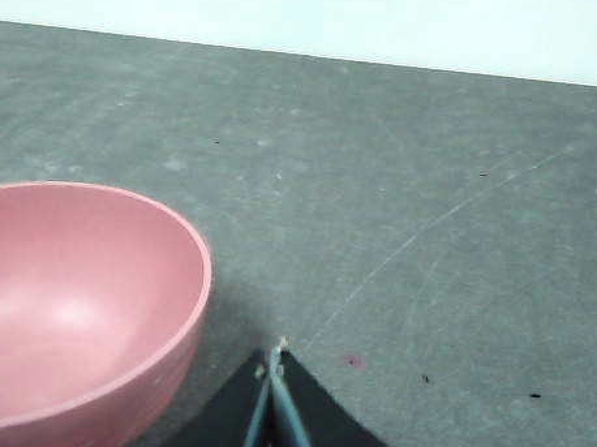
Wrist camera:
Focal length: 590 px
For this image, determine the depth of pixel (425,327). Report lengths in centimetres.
32.9 cm
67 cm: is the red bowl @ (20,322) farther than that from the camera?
no
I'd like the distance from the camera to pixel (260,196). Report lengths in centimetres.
43.9 cm
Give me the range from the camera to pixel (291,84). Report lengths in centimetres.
66.2 cm
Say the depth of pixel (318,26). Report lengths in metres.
0.748 m
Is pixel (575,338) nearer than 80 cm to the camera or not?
yes
